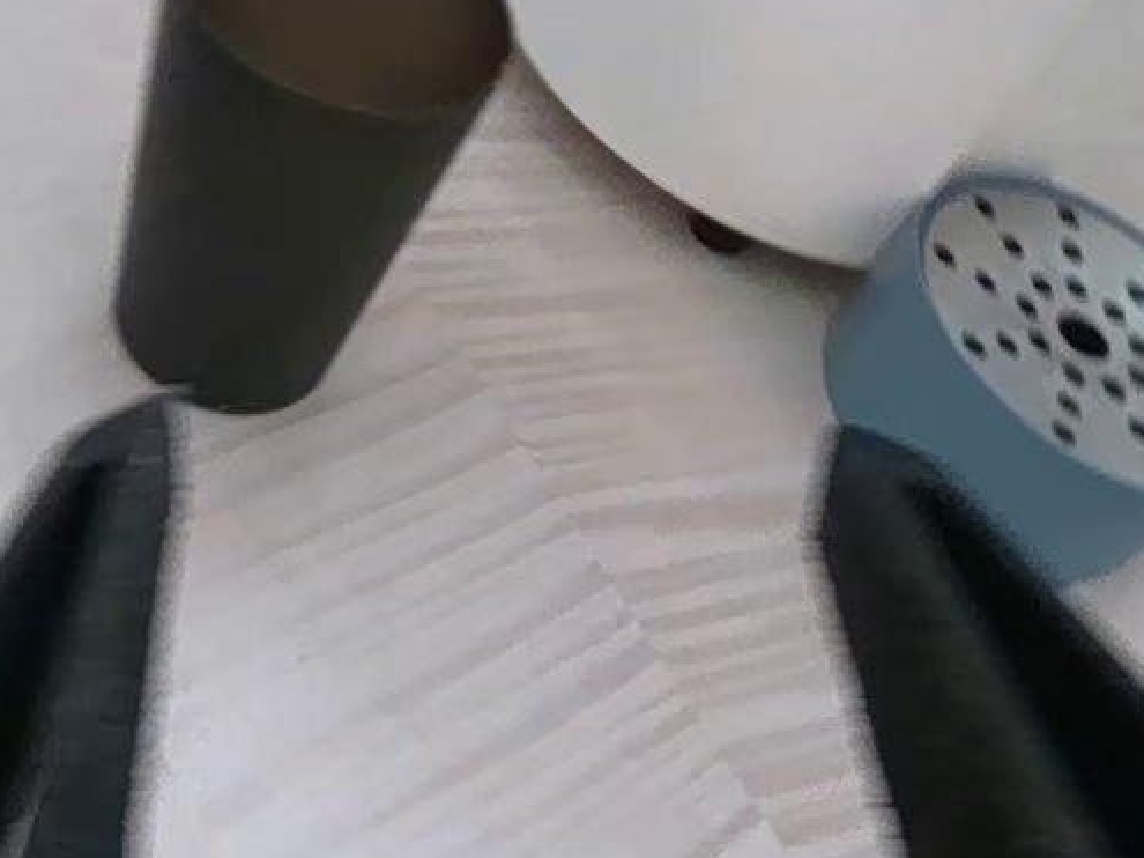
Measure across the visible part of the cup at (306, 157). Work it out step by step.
Physical size ≈ 6.5 cm
Opposite edges: (152, 69), (415, 220)
Size in the image = √((415 − 152)² + (220 − 69)²) = 303 px
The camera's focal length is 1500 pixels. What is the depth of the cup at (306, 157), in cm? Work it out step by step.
Depth = focal length × physical size / size in the image = 1500 × 6.5 / 303 = 32.2 cm
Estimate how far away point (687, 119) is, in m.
0.45
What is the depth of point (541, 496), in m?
0.41
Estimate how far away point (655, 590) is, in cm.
40.2
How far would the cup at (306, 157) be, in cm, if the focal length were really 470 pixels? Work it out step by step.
Depth = focal length × physical size / size in the image = 470 × 6.5 / 303 = 10.1 cm
